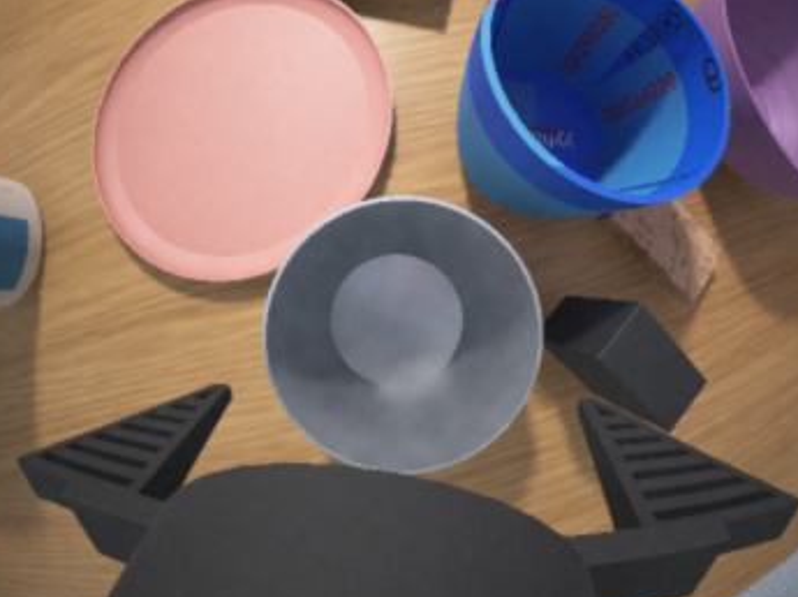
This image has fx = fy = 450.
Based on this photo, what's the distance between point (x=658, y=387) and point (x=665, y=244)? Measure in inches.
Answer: About 3.2 inches.
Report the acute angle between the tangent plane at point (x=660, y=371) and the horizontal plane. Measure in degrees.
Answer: About 0 degrees.
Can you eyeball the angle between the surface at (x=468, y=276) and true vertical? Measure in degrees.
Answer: About 21 degrees.
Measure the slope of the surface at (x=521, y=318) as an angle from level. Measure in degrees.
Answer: About 86 degrees.
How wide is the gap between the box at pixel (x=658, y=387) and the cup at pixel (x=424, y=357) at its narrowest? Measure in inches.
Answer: About 0.7 inches.
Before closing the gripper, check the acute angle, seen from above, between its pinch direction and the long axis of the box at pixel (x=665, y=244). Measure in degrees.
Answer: About 37 degrees.
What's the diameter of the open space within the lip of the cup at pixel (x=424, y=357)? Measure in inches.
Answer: About 3.2 inches.
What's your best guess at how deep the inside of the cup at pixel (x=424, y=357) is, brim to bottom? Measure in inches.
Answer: About 2.3 inches.
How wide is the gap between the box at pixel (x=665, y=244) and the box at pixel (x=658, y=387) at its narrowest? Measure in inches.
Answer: About 1.4 inches.
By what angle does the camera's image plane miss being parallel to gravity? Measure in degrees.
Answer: About 86 degrees.
